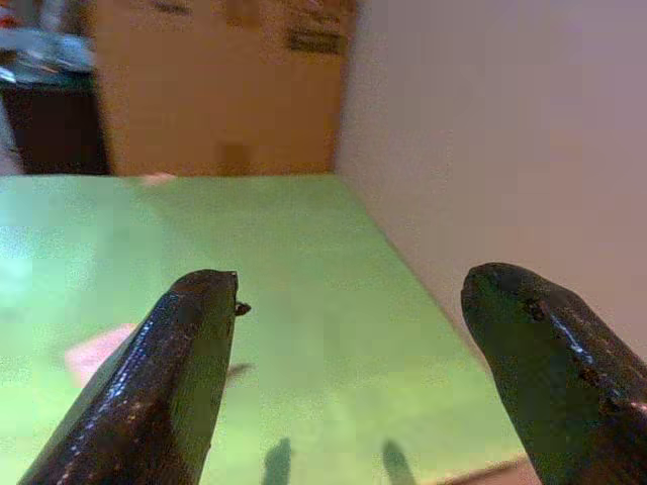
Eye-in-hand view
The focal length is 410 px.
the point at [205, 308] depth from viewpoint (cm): 7.3
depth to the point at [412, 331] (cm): 41.0
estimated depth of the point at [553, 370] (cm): 6.9
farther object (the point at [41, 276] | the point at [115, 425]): point at [41, 276]
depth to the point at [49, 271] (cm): 40.0
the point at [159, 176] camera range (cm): 60.3
